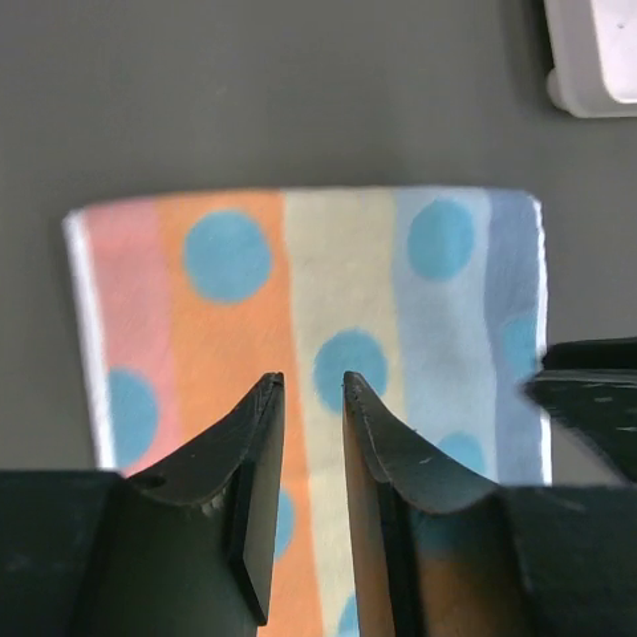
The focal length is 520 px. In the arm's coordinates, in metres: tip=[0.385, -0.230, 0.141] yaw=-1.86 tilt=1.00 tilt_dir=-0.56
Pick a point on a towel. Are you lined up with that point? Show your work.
Towel: at (412, 288)
Going straight down, the gripper lands at: (225, 374)
Error right in the image ~ 0.107 m
Error up in the image ~ 0.047 m
Image right, in the arm's axes = (cos(yaw), sin(yaw)) = (cos(-1.86), sin(-1.86)) = (-0.285, -0.958)
Image up, in the arm's axes = (-sin(yaw), cos(yaw)) = (0.958, -0.285)
Move = error right * image right + error up * image up = 0.107 * (-0.285, -0.958) + 0.047 * (0.958, -0.285) = (0.015, -0.116) m
New position = tip + move = (0.385, -0.230) + (0.015, -0.116) = (0.400, -0.346) m
Distance to move = sqrt(0.015**2 + (-0.116)**2) = 0.117 m
Lined up (within 0.02 m)? 0.117 >= 0.02, so no
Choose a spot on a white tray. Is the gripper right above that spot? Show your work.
White tray: at (629, 56)
Going straight down, the gripper lands at: (225, 374)
Error right in the image ~ 0.252 m
Error up in the image ~ 0.200 m
Image right, in the arm's axes = (cos(yaw), sin(yaw)) = (cos(-1.86), sin(-1.86)) = (-0.285, -0.958)
Image up, in the arm's axes = (-sin(yaw), cos(yaw)) = (0.958, -0.285)
Move = error right * image right + error up * image up = 0.252 * (-0.285, -0.958) + 0.200 * (0.958, -0.285) = (0.120, -0.298) m
New position = tip + move = (0.385, -0.230) + (0.120, -0.298) = (0.505, -0.528) m
Distance to move = sqrt(0.120**2 + (-0.298)**2) = 0.321 m
Lined up (within 0.02 m)? 0.321 >= 0.02, so no
